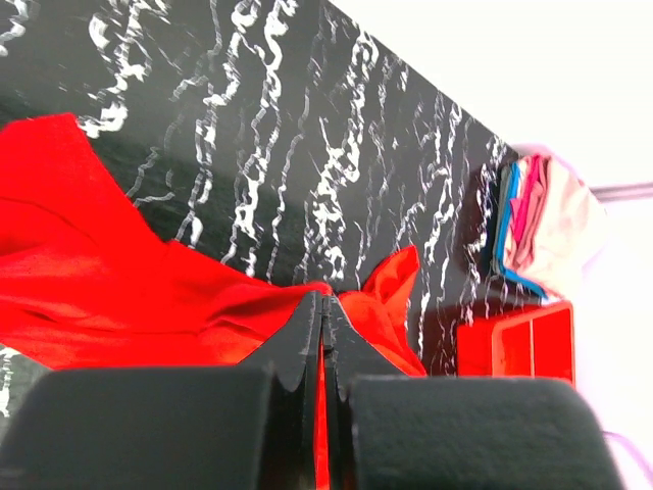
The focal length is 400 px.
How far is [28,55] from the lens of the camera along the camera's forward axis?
32.1cm

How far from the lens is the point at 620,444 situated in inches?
29.39

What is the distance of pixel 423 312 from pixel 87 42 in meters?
0.53

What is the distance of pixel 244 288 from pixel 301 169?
16.3cm

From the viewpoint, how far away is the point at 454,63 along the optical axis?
1.925 feet

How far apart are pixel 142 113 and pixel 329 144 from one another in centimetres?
22.2

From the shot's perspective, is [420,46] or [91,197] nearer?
[91,197]

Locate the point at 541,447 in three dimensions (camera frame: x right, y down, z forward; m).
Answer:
(0.017, 0.016, 0.031)

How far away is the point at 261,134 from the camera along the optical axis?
449 millimetres

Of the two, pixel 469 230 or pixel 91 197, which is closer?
pixel 91 197

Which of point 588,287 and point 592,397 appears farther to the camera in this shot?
point 588,287

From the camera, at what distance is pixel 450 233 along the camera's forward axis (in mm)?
659

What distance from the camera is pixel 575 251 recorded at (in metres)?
0.73

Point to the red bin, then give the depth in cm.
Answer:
(516, 347), 78.4 cm

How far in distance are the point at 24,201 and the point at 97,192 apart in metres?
0.05

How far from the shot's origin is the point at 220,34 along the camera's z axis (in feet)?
1.38

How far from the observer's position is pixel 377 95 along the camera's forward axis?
562 mm

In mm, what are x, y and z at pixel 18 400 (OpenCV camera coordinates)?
(-246, 121, 313)
